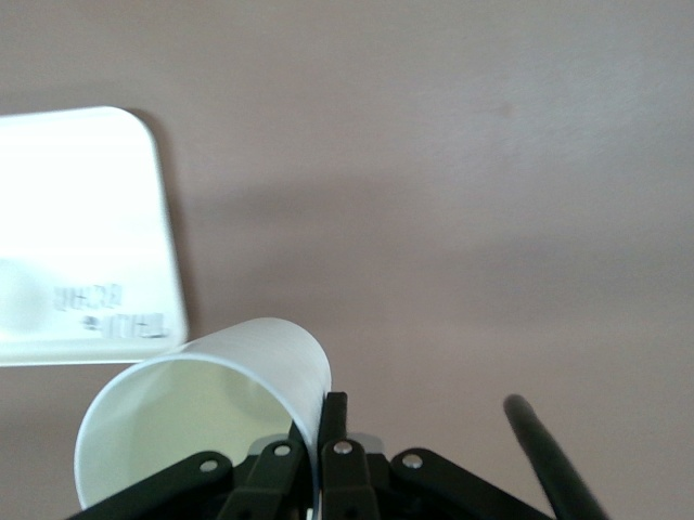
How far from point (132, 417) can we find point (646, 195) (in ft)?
1.174

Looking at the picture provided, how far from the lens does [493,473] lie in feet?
1.244

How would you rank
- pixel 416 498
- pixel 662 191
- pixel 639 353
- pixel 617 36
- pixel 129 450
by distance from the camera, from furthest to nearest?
pixel 639 353, pixel 662 191, pixel 617 36, pixel 129 450, pixel 416 498

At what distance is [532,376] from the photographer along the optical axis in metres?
0.354

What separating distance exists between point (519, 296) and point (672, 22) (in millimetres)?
216

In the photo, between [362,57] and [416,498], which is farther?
[362,57]

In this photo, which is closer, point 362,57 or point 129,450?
point 129,450

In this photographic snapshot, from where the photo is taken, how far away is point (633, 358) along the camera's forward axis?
342 millimetres

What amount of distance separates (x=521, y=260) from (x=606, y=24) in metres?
0.176

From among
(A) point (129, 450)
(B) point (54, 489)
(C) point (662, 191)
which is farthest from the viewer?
(B) point (54, 489)

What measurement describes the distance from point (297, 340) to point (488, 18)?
0.268 meters

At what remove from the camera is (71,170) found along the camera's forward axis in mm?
349

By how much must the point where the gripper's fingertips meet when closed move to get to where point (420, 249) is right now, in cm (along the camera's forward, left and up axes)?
(17.5, -6.8, 6.9)

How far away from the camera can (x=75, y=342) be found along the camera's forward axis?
0.387 metres

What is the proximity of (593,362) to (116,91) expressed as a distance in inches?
17.62

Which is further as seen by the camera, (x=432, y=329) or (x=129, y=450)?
(x=432, y=329)

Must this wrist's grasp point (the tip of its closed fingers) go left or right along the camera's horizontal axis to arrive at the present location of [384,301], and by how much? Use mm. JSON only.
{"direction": "right", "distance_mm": 40}

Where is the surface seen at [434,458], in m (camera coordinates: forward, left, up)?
(0.110, -0.022, -0.052)

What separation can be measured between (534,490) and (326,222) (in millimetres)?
306

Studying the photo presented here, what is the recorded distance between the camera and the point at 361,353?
0.365m

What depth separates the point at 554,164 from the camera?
1.030 feet

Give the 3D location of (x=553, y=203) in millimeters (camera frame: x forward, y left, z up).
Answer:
(321, -157, 45)

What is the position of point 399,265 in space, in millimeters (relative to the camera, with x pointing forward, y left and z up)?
(344, -41, -3)

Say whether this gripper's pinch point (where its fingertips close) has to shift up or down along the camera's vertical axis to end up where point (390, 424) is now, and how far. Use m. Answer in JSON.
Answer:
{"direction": "down", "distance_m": 0.087}

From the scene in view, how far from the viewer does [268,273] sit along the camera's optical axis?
1.169ft

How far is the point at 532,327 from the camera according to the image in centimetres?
34.4

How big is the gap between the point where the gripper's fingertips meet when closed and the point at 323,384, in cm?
1.2
